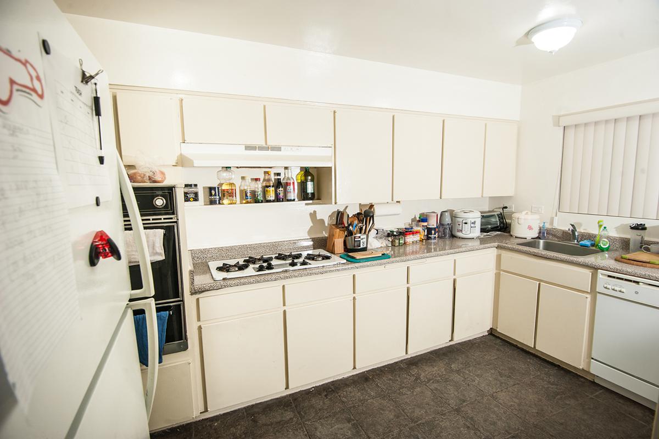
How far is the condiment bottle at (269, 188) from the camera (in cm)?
241.6
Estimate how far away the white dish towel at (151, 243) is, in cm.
167.0
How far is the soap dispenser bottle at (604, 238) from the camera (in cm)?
258.0
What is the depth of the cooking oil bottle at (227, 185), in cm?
228.1
